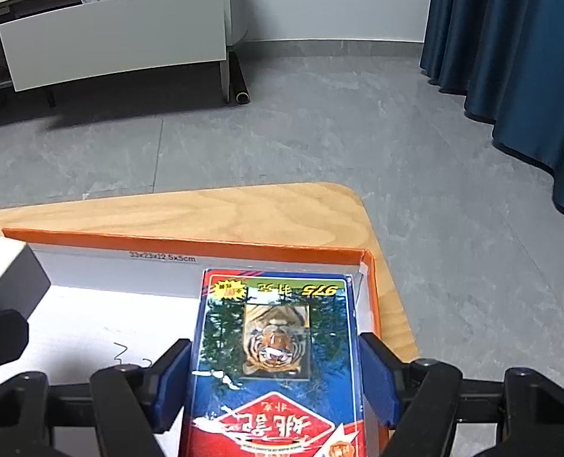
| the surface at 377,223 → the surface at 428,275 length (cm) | 16.3 |
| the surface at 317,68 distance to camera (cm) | 149.9 |
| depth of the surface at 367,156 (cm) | 108.2 |
